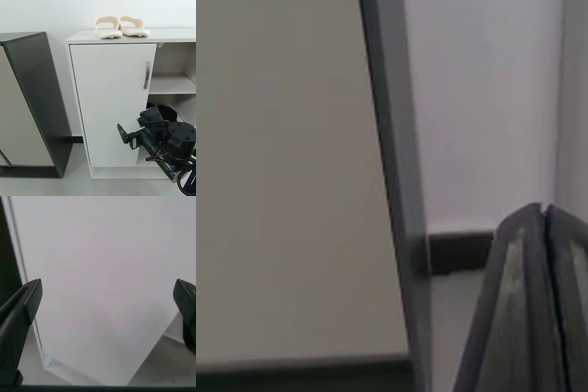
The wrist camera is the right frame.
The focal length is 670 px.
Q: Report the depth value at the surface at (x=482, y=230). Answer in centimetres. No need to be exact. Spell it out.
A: Eighty-one centimetres.
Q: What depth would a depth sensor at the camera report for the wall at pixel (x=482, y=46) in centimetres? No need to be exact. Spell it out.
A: Sixty-seven centimetres.
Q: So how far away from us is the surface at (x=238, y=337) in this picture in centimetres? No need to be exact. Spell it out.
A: Fifty-eight centimetres.
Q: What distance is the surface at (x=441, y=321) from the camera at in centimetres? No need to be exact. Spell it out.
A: Seventy-eight centimetres.
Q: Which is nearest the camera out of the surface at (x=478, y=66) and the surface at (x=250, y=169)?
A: The surface at (x=250, y=169).
